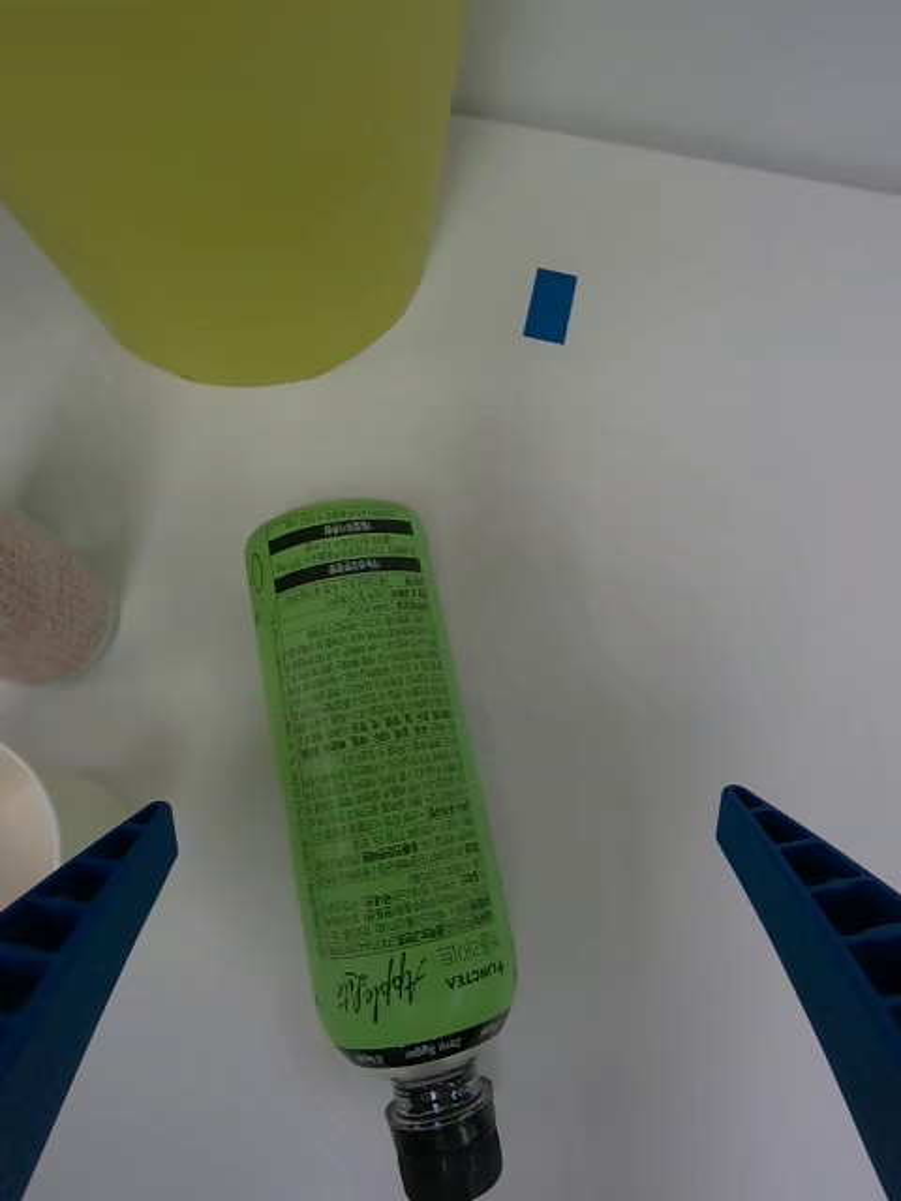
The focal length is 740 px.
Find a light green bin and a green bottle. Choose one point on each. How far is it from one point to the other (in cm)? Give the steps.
Light green bin: at (226, 177), depth ≈ 20.1 cm
Green bottle: at (378, 768), depth ≈ 21.1 cm
Gap across the image ≈ 17.0 cm
Depth gap = 21.1 - 20.1 = 1.0 cm
Straight-line distance = √(gap across the image² + depth gap²) = √(17.0² + 1.0²) = 17.0 cm
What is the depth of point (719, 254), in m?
0.346
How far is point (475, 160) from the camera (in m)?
0.353
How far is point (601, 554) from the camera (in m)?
0.303
